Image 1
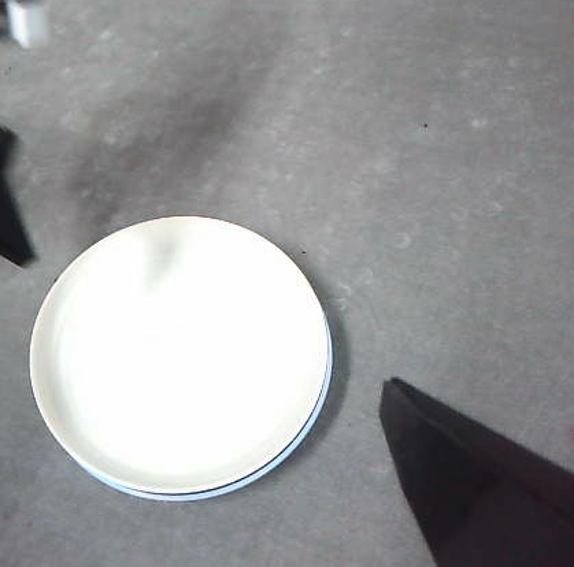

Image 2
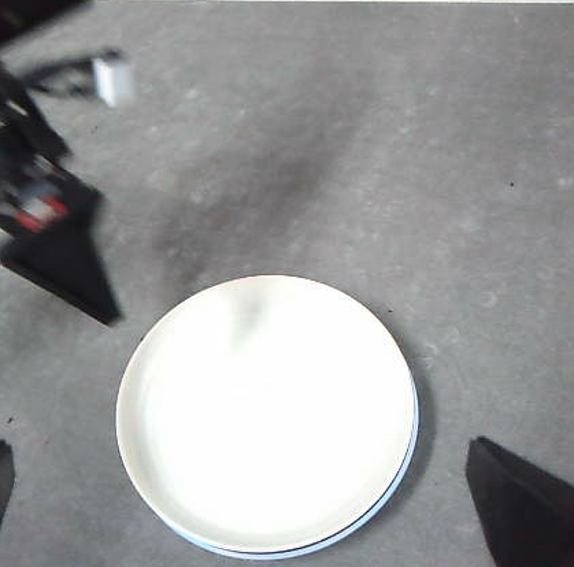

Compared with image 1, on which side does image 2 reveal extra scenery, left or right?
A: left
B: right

A

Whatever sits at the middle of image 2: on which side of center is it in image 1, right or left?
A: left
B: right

A

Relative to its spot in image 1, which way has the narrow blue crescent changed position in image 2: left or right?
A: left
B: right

B

